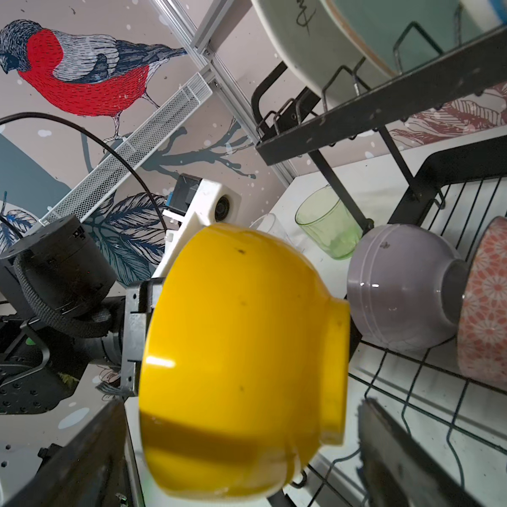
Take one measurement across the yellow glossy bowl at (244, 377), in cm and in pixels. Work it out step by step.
Physical span ≈ 6.4 cm
Edge pixels: (143, 357), (347, 369)
Span in the image = √((347 − 143)² + (369 − 357)²) = 204 px
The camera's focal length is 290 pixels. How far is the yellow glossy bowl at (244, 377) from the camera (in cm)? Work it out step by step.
Depth = focal length × physical span / span in the image = 290 × 6.4 / 204 = 9.1 cm
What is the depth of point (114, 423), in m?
0.087
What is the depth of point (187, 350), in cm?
8.5
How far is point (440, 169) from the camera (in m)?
0.375
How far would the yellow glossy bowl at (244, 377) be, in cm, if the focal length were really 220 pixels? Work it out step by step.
Depth = focal length × physical span / span in the image = 220 × 6.4 / 204 = 6.9 cm
